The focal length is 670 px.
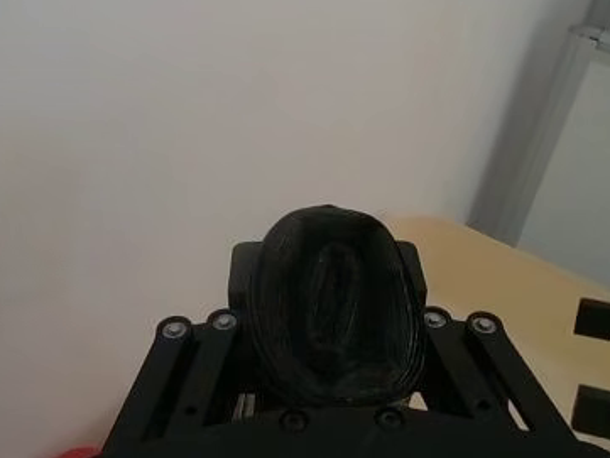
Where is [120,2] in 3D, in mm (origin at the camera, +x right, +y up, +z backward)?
(-66, 82, -237)

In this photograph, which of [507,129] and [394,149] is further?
[507,129]

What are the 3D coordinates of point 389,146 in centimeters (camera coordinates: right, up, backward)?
(6.6, 6.5, -51.9)

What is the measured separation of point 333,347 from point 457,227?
450 millimetres

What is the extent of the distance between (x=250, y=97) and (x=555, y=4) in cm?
55.4

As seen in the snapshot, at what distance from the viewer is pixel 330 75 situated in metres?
0.393

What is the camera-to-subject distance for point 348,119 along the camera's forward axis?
439mm

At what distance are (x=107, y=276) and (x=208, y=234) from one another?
2.78 inches

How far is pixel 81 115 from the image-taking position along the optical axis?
24.7 cm

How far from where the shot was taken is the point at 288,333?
150 millimetres

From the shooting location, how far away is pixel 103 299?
308mm

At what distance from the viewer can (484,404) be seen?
133mm

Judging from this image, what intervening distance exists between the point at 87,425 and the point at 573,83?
607 millimetres

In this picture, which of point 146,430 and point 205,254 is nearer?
point 146,430

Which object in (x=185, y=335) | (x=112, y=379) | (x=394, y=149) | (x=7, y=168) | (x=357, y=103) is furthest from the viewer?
(x=394, y=149)

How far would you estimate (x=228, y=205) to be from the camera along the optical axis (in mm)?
363

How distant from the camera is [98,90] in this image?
24.8 centimetres

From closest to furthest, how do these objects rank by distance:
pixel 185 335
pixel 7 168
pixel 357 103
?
1. pixel 185 335
2. pixel 7 168
3. pixel 357 103

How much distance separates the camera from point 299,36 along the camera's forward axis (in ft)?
1.138

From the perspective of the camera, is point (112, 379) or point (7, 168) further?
point (112, 379)

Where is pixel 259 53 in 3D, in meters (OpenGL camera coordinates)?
(-0.022, 0.086, -0.325)

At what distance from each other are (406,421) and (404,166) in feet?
1.533

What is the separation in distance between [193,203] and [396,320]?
7.90 inches
